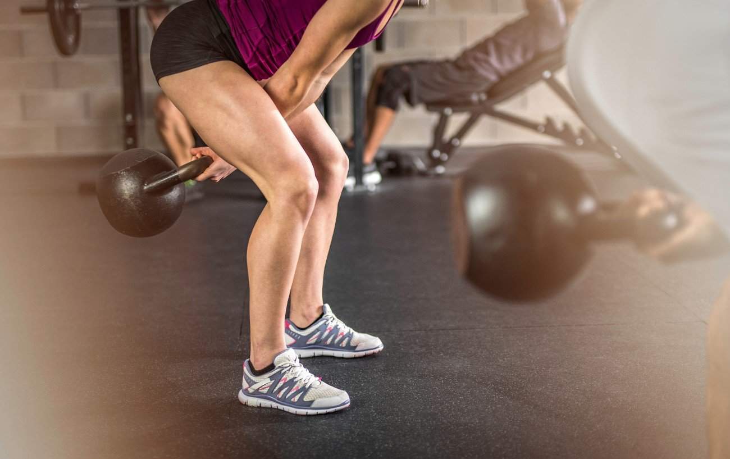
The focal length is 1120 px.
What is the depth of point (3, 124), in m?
6.201
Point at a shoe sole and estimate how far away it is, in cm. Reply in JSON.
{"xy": [284, 408], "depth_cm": 229.8}
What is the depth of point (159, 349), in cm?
266.1
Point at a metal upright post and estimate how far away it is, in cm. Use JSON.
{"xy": [357, 114], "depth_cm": 496.8}
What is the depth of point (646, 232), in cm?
169.0
